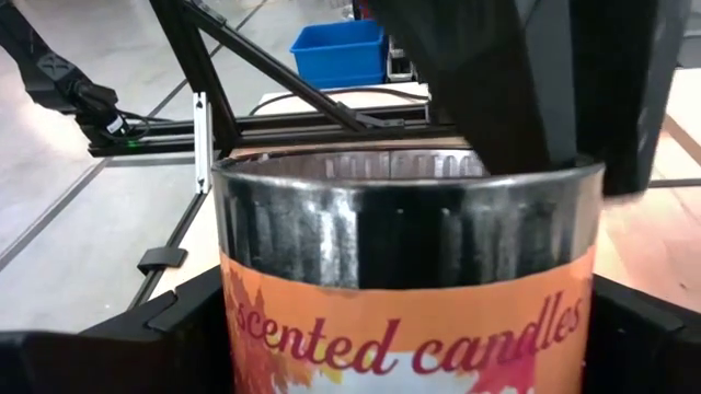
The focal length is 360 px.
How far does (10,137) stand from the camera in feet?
9.504

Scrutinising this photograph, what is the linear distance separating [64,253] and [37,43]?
1.685m

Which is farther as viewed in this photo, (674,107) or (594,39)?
(674,107)

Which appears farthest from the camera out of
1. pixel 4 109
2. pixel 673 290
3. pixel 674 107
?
pixel 4 109

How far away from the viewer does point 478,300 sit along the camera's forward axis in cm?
5.2

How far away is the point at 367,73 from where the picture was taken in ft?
7.161

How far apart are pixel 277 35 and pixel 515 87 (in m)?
3.880

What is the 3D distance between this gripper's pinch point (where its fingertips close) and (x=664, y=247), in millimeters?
402

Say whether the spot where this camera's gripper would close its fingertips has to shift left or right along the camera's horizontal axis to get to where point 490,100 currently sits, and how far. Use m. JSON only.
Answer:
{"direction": "right", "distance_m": 0.017}

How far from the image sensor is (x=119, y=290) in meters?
1.547

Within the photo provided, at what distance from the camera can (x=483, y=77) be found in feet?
0.226

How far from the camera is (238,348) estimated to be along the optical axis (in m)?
0.068

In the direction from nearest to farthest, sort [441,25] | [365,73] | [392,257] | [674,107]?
[392,257] → [441,25] → [674,107] → [365,73]

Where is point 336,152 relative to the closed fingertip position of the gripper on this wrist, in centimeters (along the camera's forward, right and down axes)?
(0.0, -1.5, -3.3)

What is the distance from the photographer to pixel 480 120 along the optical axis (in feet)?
0.243

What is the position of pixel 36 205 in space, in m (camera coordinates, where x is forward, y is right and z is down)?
(2.142, -1.930, 0.031)

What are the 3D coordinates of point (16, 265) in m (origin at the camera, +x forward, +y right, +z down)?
(1.775, -1.697, 0.330)

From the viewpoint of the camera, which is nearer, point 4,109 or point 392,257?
point 392,257

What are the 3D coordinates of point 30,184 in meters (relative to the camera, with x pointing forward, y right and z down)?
(2.330, -2.143, -0.104)

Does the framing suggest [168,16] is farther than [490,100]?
Yes

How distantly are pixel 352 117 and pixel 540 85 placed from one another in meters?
0.516

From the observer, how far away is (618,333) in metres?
0.066

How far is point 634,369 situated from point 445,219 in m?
0.049

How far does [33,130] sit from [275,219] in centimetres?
394.7

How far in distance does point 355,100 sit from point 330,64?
1626 mm

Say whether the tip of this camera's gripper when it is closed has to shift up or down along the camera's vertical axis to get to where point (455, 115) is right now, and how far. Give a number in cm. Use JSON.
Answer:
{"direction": "up", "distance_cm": 3.7}

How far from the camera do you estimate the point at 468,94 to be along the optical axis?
73mm
